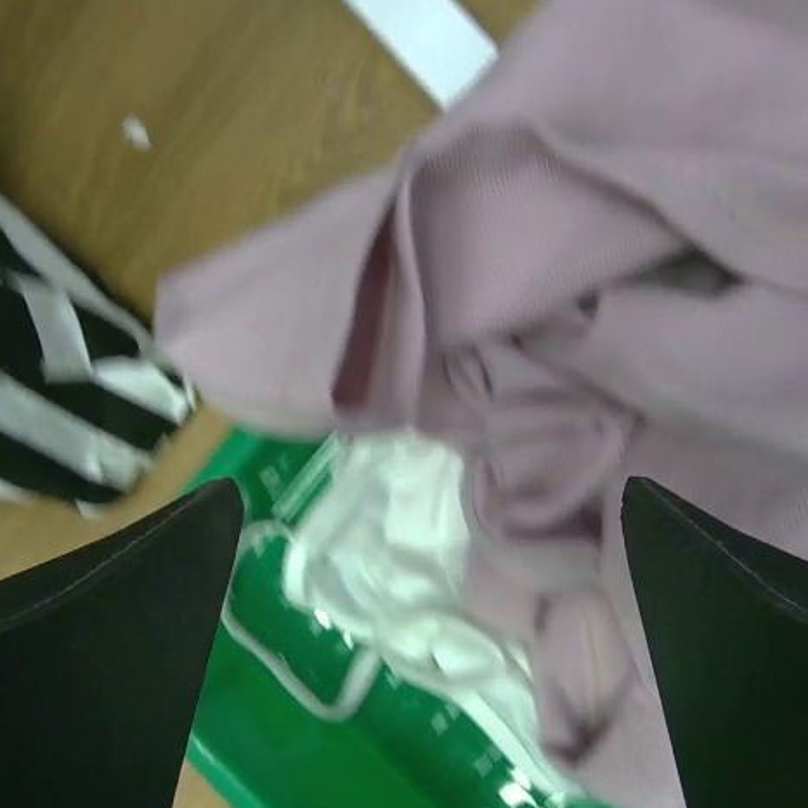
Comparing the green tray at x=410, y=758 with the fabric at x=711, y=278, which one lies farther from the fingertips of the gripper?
The green tray.
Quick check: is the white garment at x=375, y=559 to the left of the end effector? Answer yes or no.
Yes.
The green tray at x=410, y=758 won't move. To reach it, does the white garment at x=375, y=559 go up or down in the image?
Down.
